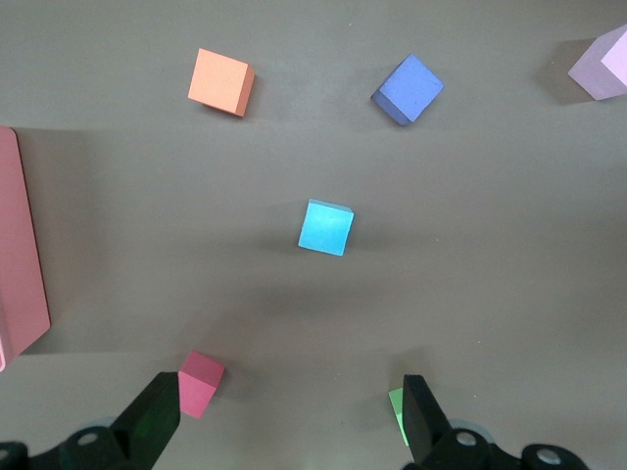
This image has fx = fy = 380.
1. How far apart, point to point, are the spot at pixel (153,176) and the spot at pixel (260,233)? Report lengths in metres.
0.171 metres
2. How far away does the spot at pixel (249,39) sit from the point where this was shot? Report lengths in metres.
0.504 metres
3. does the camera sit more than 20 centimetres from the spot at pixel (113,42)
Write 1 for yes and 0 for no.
1
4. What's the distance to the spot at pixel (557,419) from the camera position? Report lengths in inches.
25.2 inches
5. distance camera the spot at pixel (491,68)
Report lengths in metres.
0.518 metres
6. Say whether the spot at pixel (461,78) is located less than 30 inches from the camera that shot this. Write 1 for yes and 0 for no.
1
